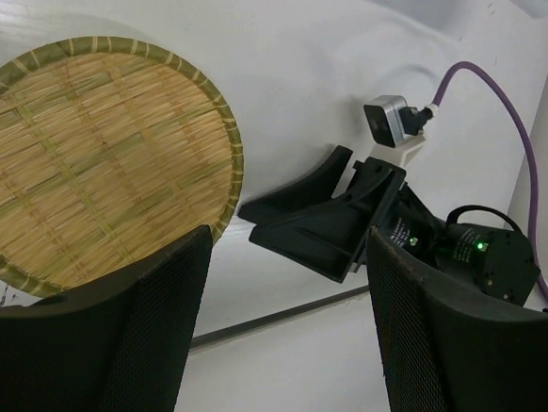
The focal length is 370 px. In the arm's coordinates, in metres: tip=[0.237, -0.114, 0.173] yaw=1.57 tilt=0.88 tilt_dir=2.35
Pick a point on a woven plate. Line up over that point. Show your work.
Woven plate: pixel (122, 148)
Going straight down, the gripper lands at: (151, 161)
Offset right in the picture ≈ -0.018 m
Offset up in the picture ≈ 0.012 m
Picture right, in the arm's axes = (cos(yaw), sin(yaw)) = (cos(1.57), sin(1.57)) = (0.001, 1.000)
Picture up, in the arm's axes = (-sin(yaw), cos(yaw)) = (-1.000, 0.001)
Move = offset right * picture right + offset up * picture up = -0.018 * (0.001, 1.000) + 0.012 * (-1.000, 0.001) = (-0.012, -0.018) m
New position = tip + move = (0.237, -0.114) + (-0.012, -0.018) = (0.225, -0.132) m
Length of the move = sqrt((-0.012)^2 + (-0.018)^2) = 0.022 m
Lined up already (within 0.02 m)? 0.022 >= 0.02, so no
